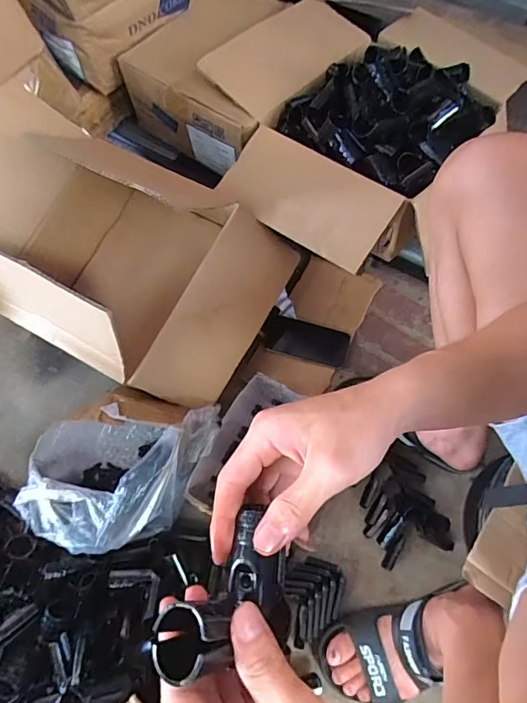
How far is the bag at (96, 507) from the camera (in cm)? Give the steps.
Endpoints: (13, 505), (218, 408)
True span ≈ 32.0 cm
Apparent span = √((218 − 13)² + (505 − 408)²) = 227 px
Focal length ≈ 460 px
Distance from the camera = focal length × true span / apparent span = 460 × 32.0 / 227 = 64.8 cm
